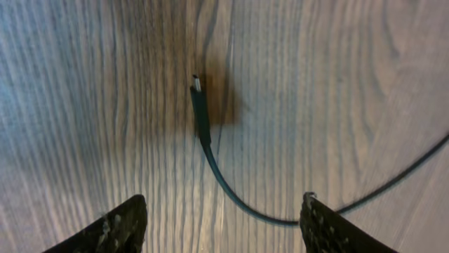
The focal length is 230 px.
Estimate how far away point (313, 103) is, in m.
0.15
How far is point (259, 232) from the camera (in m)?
0.18
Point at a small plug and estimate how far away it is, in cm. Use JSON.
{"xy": [197, 91], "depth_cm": 12.4}
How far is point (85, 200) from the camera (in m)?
0.13
